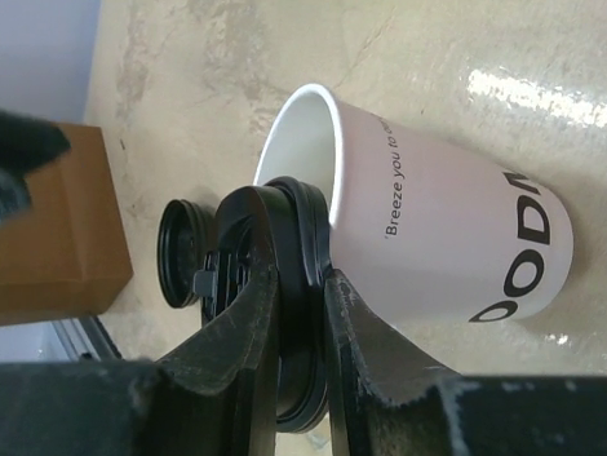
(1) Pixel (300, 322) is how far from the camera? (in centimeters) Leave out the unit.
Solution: 13.5
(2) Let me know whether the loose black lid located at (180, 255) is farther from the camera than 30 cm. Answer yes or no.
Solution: Yes
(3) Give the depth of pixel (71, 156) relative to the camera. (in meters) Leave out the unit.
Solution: 0.596
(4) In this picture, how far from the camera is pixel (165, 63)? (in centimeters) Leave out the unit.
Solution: 50.4
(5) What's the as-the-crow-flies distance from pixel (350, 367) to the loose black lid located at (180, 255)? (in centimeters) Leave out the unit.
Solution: 39.4
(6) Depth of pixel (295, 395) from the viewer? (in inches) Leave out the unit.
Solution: 5.7
